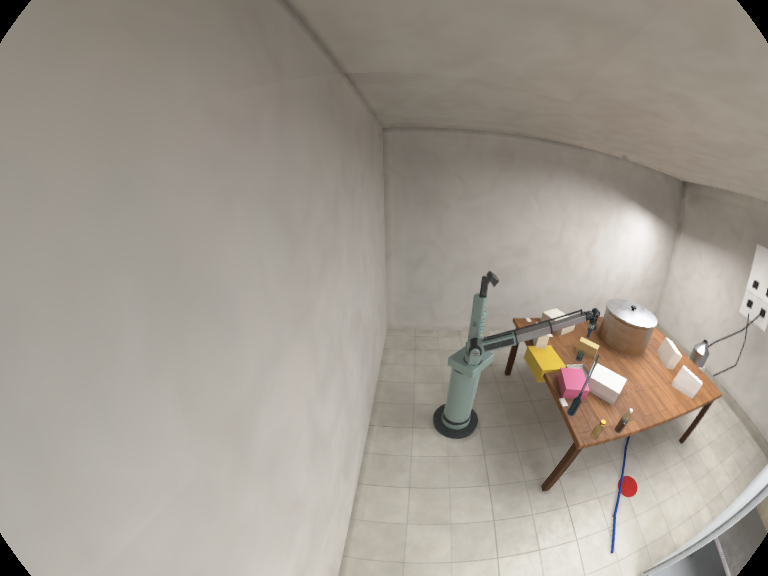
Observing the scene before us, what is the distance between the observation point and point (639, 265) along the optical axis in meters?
3.395

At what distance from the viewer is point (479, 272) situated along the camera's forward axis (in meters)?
3.839

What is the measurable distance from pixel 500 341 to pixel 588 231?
114.33 inches

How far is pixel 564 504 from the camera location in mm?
1464

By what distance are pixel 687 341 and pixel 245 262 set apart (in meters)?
6.276

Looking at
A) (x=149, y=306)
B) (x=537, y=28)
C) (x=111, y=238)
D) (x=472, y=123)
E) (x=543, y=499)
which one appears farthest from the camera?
(x=472, y=123)

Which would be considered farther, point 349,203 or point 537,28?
point 349,203

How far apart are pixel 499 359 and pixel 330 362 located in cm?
291.8

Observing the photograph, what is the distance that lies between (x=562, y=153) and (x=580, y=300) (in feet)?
7.868

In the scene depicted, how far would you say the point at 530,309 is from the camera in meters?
3.973

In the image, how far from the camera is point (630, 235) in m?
3.239

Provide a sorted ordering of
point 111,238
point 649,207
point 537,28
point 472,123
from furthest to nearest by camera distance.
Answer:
point 649,207
point 472,123
point 537,28
point 111,238

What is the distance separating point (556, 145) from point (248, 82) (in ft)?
13.072

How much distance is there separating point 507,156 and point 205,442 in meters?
3.988

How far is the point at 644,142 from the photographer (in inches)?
63.73

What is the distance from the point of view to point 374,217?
274.9 centimetres

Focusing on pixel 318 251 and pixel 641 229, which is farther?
pixel 641 229

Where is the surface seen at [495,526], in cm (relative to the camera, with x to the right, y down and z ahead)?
(87.8, 187.7, 145.5)

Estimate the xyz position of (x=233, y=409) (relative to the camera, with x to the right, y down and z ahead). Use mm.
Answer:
(-354, 286, 536)

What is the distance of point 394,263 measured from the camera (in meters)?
3.929

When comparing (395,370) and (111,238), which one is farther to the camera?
(395,370)

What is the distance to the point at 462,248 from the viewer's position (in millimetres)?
3731

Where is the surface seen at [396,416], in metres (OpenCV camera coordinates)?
(0.133, 1.365, 2.700)
